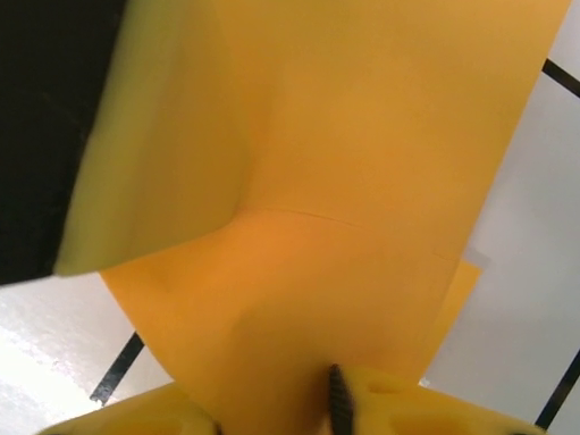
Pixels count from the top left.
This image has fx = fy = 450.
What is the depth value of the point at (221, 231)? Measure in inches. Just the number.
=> 3.9
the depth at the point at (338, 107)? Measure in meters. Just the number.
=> 0.110
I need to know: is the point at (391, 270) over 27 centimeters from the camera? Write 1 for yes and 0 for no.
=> 0
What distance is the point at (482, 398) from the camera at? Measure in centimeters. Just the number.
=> 11.7
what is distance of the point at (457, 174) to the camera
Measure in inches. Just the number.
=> 4.6
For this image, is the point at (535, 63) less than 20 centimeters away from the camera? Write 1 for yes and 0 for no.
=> 1
